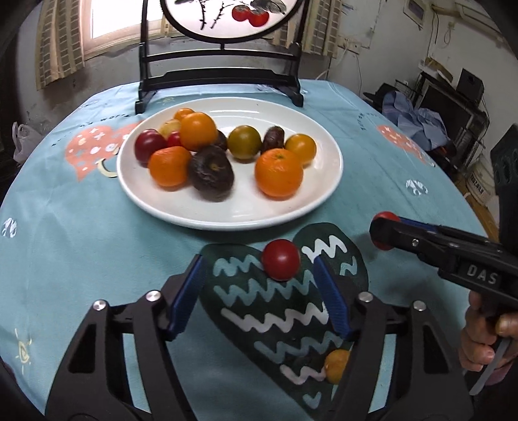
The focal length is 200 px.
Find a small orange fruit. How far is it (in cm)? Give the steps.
Position in the image: (279, 173)
Endpoints: (254, 173), (303, 173)
Apparent size = 303 - 254 = 49 px
Physical size ≈ 4.4 cm
Distance from the camera = focal length × physical size / apparent size = 200 × 4.4 / 49 = 18.0 cm
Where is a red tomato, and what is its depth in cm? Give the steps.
Position in the image: (281, 256)
Endpoints: (262, 264), (299, 256)
Apparent size = √((299 - 262)² + (264 - 256)²) = 38 px
Physical size ≈ 2.7 cm
Distance from the camera = focal length × physical size / apparent size = 200 × 2.7 / 38 = 14.2 cm
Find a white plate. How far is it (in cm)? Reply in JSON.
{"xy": [247, 208], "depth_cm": 17.8}
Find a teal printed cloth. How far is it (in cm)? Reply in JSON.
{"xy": [254, 345], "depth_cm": 10.9}
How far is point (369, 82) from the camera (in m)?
1.02
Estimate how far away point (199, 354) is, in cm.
9.9
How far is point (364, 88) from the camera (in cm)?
105.3
